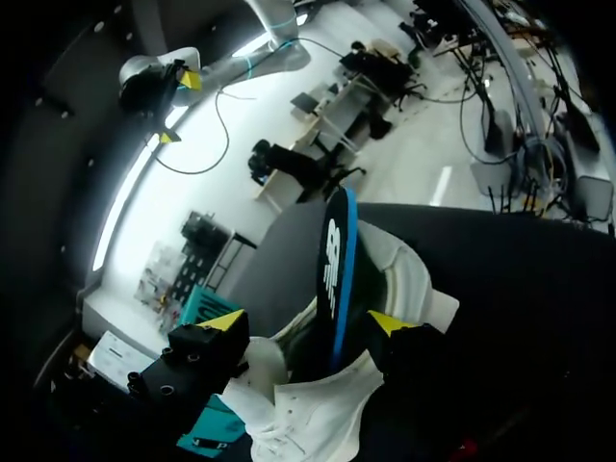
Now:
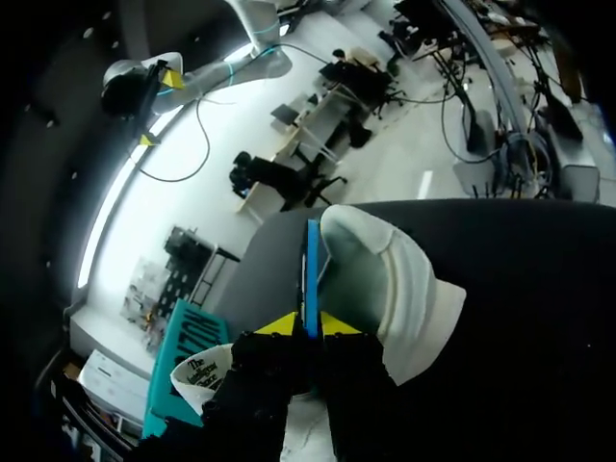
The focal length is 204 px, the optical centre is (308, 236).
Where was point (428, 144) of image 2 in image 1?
[447, 140]
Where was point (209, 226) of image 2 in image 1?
[226, 212]
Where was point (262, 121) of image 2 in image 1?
[281, 110]
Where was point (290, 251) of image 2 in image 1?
[304, 247]
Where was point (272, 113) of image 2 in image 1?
[292, 101]
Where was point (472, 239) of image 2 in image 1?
[472, 251]
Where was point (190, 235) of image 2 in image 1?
[207, 220]
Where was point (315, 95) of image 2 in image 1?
[335, 85]
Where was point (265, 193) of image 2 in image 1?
[283, 181]
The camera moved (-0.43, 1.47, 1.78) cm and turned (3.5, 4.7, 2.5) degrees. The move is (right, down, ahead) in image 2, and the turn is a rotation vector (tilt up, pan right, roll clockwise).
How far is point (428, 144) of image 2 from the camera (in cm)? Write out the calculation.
Match in image 1: (447, 140)
Lens distortion: too large to triangulate
Depth ≈ 141.0 cm
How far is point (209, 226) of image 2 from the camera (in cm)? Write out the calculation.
Match in image 1: (226, 212)
Lens distortion: too large to triangulate
Depth ≈ 271.5 cm
